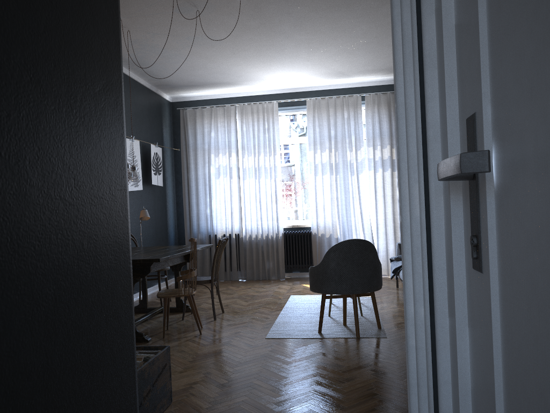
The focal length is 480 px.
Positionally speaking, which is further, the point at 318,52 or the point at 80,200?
the point at 318,52

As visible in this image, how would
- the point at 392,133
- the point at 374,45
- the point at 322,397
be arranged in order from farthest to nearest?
the point at 392,133 > the point at 374,45 > the point at 322,397

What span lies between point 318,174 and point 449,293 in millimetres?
6627

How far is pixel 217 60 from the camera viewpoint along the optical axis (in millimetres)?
6010

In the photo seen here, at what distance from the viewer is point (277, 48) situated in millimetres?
5655

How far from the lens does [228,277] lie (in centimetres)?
756

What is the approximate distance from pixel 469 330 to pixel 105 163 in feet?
5.20

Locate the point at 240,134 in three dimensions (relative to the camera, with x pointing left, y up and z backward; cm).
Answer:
(55, 125, -752)

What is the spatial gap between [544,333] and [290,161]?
741 cm

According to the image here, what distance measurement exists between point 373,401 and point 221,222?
5.26m

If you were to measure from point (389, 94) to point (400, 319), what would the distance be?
3892mm

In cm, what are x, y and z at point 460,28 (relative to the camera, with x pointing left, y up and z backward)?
(-26, 26, -68)

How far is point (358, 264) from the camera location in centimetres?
389

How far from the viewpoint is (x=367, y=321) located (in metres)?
4.41

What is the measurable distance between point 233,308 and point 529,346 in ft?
16.4

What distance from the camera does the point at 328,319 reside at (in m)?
4.59

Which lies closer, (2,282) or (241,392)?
(2,282)

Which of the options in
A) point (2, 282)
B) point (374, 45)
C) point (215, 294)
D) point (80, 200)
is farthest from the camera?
point (215, 294)

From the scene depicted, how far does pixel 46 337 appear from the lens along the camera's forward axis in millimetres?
1489

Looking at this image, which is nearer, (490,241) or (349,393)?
(490,241)

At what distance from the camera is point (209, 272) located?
25.0ft

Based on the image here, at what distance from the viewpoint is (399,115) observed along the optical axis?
2.66 feet

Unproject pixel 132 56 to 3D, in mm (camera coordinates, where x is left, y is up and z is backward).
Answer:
(1709, 1890, -5707)
